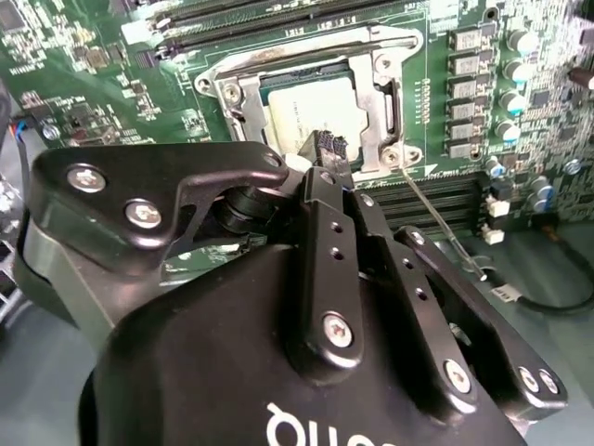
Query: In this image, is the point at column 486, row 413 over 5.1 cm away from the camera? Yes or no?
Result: Yes
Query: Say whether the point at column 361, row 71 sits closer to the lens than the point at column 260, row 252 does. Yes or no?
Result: No
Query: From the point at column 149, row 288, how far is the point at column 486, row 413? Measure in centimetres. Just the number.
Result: 7.6
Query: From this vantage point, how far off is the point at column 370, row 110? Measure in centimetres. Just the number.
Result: 17.2
